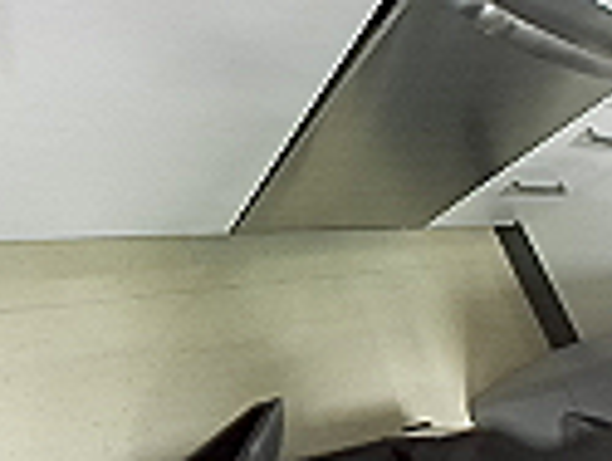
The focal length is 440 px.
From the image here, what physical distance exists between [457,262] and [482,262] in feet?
0.428

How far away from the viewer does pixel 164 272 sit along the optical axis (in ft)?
3.365

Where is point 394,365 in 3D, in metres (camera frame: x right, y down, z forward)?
(0.237, 0.362, 1.176)

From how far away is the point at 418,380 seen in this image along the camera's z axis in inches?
46.69

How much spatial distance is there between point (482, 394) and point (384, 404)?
0.320m

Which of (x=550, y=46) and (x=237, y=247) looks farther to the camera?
(x=237, y=247)

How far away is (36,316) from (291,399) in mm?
534

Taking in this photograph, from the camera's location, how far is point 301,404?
1.012m

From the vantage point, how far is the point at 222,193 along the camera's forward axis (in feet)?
2.901

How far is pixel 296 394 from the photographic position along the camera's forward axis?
1019mm

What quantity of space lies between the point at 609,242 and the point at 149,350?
1346mm

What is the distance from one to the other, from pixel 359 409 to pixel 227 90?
803 millimetres

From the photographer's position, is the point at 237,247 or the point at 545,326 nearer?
the point at 237,247

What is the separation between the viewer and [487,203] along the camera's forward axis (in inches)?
51.37

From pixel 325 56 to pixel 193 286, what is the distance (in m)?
0.633

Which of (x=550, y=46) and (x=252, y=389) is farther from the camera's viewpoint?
(x=252, y=389)

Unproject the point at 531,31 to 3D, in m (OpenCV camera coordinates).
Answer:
(0.289, -0.255, 0.546)

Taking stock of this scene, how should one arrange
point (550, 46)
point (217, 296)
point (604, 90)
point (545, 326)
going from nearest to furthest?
point (550, 46), point (604, 90), point (217, 296), point (545, 326)

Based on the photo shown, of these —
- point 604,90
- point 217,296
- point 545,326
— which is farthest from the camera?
point 545,326

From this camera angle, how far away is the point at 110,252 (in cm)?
99.5

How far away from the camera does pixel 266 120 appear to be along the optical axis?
703 mm

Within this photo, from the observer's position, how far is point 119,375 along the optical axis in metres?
0.895

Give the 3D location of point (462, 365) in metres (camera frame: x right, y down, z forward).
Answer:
(0.464, 0.400, 1.280)
